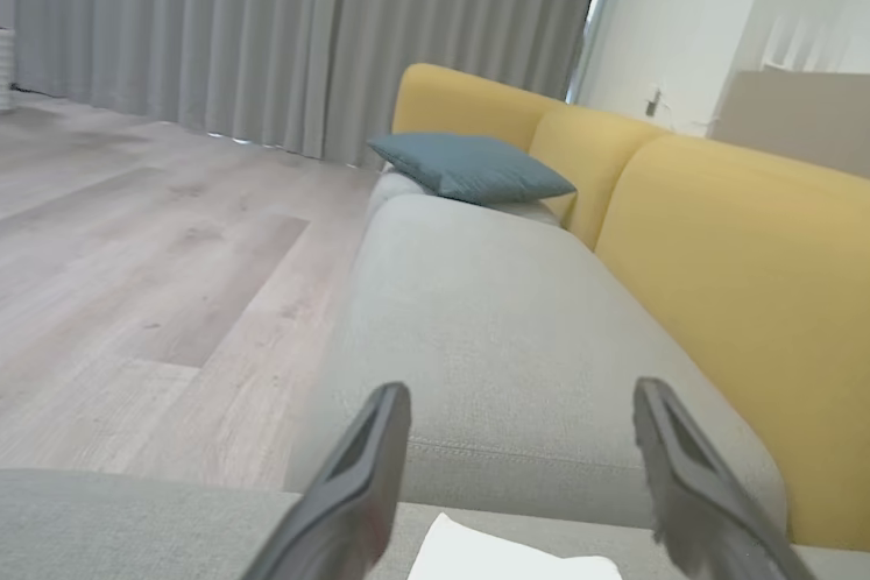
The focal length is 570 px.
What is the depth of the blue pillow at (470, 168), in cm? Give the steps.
Real size: about 52.6 cm
Endpoints: (389, 162), (563, 177)
Apparent size = sqrt((563 - 389)^2 + (177 - 162)^2) = 175 px
Depth = focal length * real size / apparent size = 570 * 52.6 / 175 = 171.3 cm
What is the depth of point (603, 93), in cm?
281.4
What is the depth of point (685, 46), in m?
2.019
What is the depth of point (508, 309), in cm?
84.0
